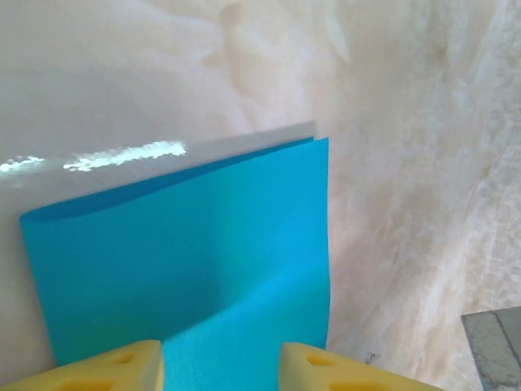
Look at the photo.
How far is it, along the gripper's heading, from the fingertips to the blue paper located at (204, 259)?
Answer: 16mm
